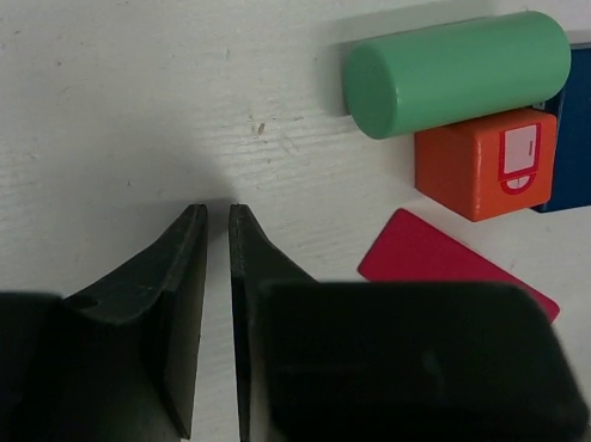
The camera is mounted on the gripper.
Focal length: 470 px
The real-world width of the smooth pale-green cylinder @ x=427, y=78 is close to three centimetres.
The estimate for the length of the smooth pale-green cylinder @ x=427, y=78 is seven centimetres.
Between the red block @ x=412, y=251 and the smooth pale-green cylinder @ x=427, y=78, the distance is nine centimetres.
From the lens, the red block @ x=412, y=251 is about nineteen centimetres away.
